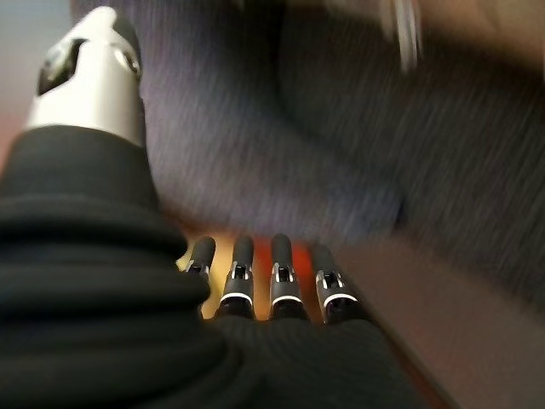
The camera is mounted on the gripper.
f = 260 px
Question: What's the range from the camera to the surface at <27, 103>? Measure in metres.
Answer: 0.651

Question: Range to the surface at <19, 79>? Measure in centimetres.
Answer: 62.7

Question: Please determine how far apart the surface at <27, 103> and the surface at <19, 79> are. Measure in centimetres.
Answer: 5.3

